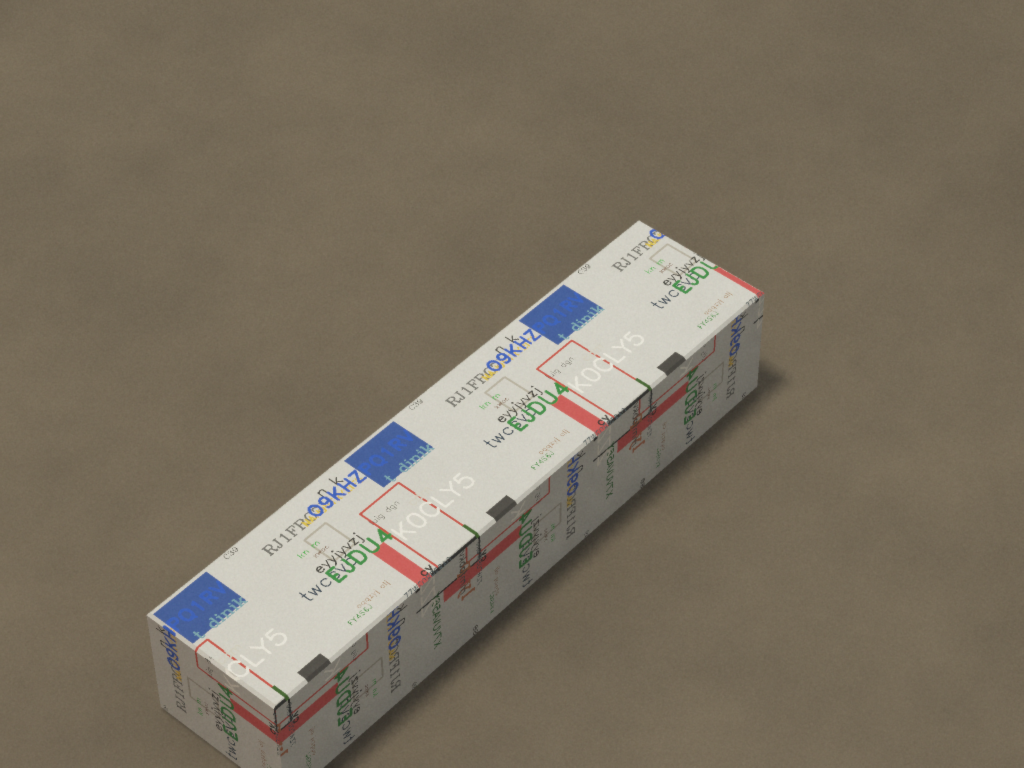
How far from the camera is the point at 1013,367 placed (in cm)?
79.6

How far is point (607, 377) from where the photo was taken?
74.2cm

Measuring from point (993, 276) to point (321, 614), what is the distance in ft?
0.805

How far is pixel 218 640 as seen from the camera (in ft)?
2.236

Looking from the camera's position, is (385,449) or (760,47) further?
(760,47)

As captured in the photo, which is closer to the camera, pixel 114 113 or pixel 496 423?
pixel 496 423

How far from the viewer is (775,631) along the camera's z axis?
73.1 cm

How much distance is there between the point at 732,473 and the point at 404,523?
0.351 feet

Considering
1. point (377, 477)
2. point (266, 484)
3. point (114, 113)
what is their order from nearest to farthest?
point (377, 477) → point (266, 484) → point (114, 113)

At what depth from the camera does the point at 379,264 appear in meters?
0.827

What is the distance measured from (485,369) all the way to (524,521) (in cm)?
4.7

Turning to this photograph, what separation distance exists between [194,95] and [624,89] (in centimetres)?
13.3

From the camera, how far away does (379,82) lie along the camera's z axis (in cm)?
88.4

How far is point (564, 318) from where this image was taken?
0.757 meters

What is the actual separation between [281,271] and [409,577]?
0.521 ft

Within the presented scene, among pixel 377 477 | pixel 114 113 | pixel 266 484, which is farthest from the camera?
pixel 114 113

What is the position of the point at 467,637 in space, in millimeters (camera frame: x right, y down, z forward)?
(-11, 65, 727)

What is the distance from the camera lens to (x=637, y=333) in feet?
2.471

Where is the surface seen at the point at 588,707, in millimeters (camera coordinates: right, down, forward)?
(19, 81, 714)

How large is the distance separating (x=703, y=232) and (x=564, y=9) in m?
0.112

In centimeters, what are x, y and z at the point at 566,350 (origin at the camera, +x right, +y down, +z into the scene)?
(1.4, -0.9, 74.9)

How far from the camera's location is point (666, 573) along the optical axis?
2.443 ft
